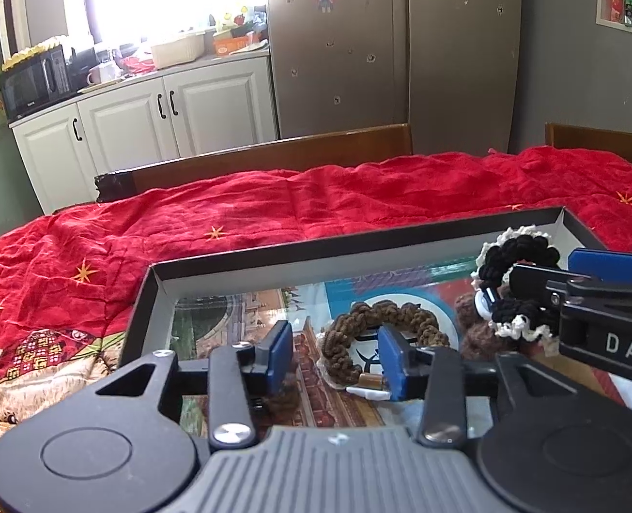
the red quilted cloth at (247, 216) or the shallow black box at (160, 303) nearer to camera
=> the shallow black box
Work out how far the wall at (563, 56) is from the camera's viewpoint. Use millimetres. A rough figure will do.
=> 889 mm
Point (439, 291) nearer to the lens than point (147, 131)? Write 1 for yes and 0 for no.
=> 1
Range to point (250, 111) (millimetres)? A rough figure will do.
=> 1437 mm
